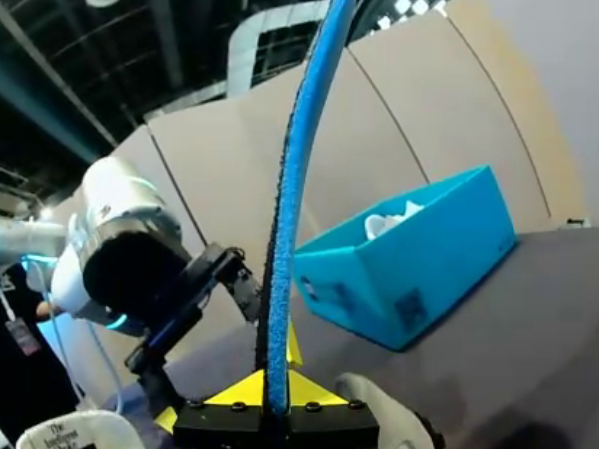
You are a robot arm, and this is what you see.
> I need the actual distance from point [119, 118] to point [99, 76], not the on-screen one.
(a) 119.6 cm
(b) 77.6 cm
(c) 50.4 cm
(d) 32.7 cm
a
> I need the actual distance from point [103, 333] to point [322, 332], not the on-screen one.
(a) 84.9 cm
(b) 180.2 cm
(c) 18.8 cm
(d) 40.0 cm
b
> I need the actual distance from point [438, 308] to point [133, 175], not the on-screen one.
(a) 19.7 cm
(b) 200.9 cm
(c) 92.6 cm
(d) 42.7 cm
d
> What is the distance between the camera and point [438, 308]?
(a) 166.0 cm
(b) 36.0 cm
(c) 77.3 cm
b
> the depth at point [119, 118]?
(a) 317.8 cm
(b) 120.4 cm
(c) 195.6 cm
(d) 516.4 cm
d
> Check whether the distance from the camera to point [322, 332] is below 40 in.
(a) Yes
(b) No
a
